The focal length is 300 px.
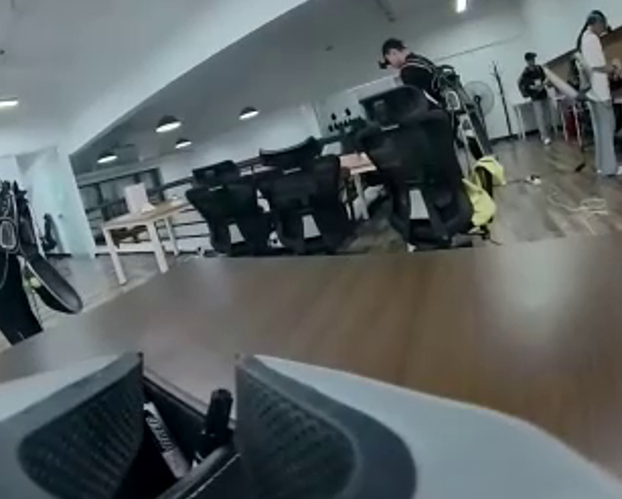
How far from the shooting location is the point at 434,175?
162.6 cm

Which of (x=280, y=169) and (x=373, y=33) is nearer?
(x=280, y=169)

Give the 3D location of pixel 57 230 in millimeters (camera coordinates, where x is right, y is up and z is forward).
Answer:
(-4516, 238, 4266)

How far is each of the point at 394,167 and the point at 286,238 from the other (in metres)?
0.826

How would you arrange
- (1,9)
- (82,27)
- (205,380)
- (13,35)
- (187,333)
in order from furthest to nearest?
(82,27) > (13,35) > (1,9) > (187,333) > (205,380)

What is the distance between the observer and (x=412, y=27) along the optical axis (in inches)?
174.12

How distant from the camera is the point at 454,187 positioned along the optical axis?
162.8 cm

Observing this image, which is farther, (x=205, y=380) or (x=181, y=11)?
(x=181, y=11)

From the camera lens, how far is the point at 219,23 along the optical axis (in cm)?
249.1

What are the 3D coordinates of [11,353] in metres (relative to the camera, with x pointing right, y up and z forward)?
(-0.530, -0.227, 0.381)

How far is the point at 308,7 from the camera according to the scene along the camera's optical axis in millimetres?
2287

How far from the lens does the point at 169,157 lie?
5138mm

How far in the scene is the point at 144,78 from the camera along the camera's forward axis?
3.116 metres

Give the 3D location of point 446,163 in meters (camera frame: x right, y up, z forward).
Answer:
(0.692, 0.403, 1.561)

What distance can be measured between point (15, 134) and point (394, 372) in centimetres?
603.4

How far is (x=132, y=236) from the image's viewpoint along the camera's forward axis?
4.573 metres

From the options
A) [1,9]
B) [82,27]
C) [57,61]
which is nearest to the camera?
[1,9]

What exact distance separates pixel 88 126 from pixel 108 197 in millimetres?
1341

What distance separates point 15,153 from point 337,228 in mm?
5331

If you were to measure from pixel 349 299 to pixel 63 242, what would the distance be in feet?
19.377

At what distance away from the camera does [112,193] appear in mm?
4458

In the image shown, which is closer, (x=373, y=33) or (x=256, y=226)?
(x=256, y=226)

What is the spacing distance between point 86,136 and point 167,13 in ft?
9.275
